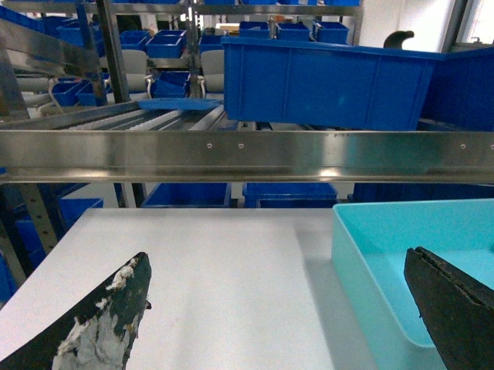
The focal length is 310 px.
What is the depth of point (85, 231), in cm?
60.0
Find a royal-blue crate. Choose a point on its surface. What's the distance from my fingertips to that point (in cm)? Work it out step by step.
Where the fingertips would meet: at (279, 261), depth: about 10.0 cm
Royal-blue crate: at (357, 86), depth: about 67.3 cm
Ahead = object depth - fingertip depth = 67.3 - 10.0 = 57.3 cm
Right of the fingertips: about 21.8 cm
Down from the fingertips: about -24.9 cm
Straight-line distance = sqrt(ahead^2 + right^2 + down^2) = sqrt(57.3^2 + 21.8^2 + (-24.9)^2) = 66.2 cm
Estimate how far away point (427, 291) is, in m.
0.092
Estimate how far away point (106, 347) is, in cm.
7.4
